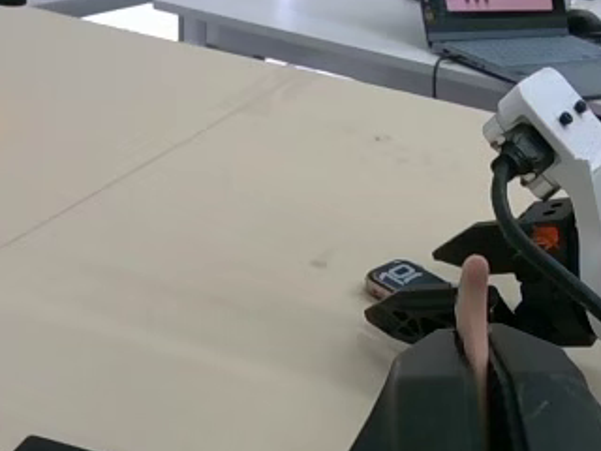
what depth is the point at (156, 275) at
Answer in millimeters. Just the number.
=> 390
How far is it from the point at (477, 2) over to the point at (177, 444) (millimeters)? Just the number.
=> 982
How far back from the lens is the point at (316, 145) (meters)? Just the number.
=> 0.578
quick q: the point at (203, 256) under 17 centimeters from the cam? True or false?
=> false
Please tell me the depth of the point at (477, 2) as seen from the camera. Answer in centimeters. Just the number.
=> 111.4
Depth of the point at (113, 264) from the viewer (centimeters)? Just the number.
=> 39.6
